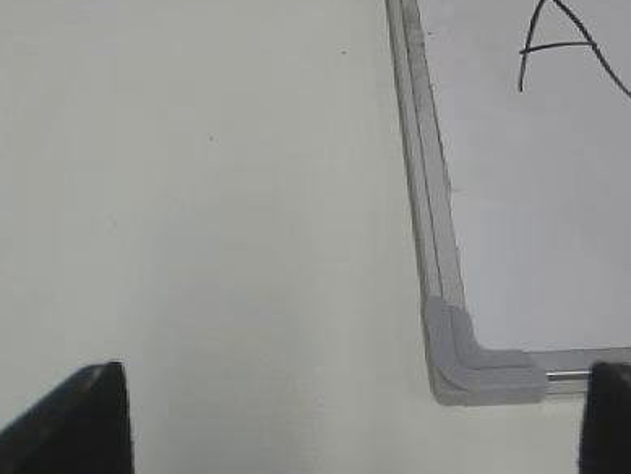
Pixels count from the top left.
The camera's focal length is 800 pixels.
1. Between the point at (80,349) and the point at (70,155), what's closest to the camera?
point at (80,349)
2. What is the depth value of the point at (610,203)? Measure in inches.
15.8
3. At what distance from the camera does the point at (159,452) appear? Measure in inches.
13.9
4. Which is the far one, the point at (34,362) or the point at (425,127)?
point at (425,127)
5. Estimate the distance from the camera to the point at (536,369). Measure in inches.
13.8
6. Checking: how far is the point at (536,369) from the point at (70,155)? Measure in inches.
11.0
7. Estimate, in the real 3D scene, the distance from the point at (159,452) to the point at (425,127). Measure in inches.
8.7
